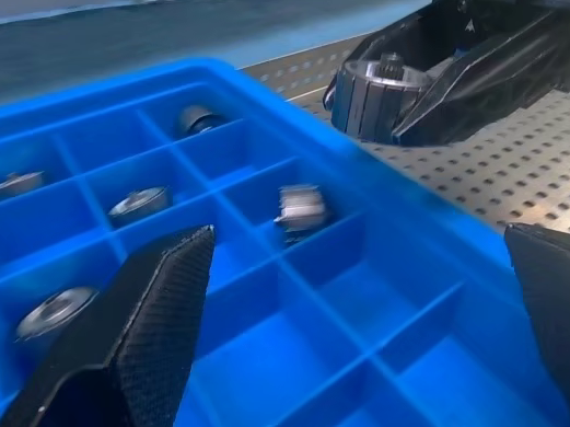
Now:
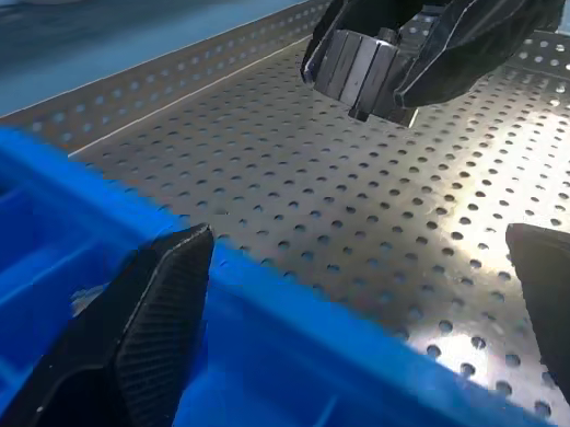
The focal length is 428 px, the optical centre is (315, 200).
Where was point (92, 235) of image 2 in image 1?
[294, 153]
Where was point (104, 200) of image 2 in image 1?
[310, 128]
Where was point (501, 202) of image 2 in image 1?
out of view
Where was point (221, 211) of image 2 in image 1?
hidden
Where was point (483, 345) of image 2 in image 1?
out of view
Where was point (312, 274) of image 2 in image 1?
hidden
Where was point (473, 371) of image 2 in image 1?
out of view
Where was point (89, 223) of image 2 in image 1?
[294, 144]
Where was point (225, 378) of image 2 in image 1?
[373, 269]
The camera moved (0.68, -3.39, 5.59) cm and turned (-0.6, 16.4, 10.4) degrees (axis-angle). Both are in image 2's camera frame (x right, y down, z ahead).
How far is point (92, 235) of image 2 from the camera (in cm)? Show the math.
In image 1: (294, 153)
Lens distortion: small
Without the rotation = (294, 153) rotated by (0.6, -16.4, -10.4) degrees = (157, 162)
Disparity in y = 162 - 235 = -73 px
Pixels from centre = 162 - 200 = -38 px
Depth = (focal length * move down - pixels from centre * move ahead) / disparity = (428 * (-3.39) - (-38) * 5.59) / (-73) = (-1450.92 - (-212.42)) / (-73) = -1238.5 / (-73) = 17.0 cm
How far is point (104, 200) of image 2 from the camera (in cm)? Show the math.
In image 1: (310, 128)
Lens distortion: small
Without the rotation = (310, 128) rotated by (0.6, -16.4, -10.4) degrees = (170, 133)
Disparity in y = 133 - 200 = -67 px
Pixels from centre = 133 - 200 = -67 px
Depth = (focal length * move down - pixels from centre * move ahead) / disparity = (428 * (-3.39) - (-67) * 5.59) / (-67) = (-1450.92 - (-374.53)) / (-67) = -1076.39 / (-67) = 16.1 cm
